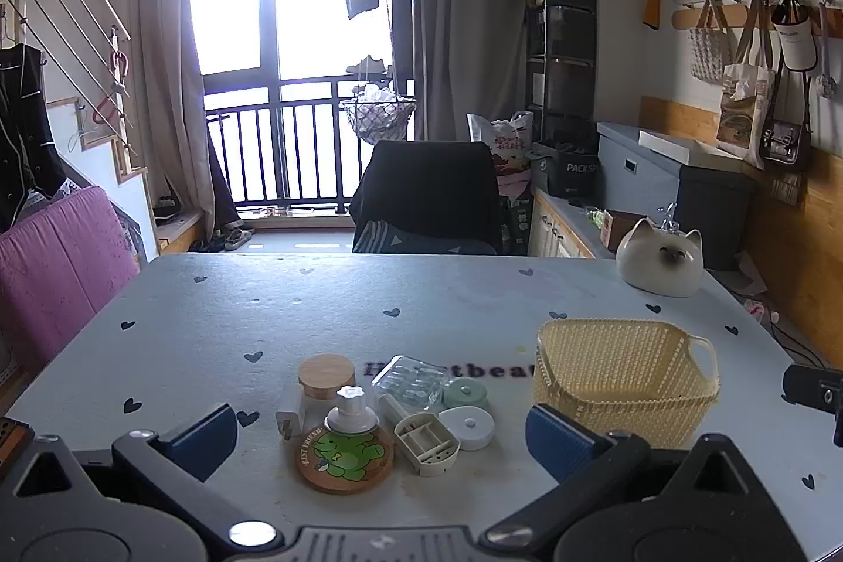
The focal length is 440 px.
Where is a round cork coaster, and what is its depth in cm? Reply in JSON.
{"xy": [325, 373], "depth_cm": 50.0}
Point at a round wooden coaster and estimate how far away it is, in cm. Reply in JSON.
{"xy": [335, 463], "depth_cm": 39.3}
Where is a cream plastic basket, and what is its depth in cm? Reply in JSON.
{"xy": [631, 375], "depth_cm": 45.6}
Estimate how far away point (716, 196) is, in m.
1.076
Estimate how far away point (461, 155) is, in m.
1.343
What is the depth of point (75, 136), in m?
1.467
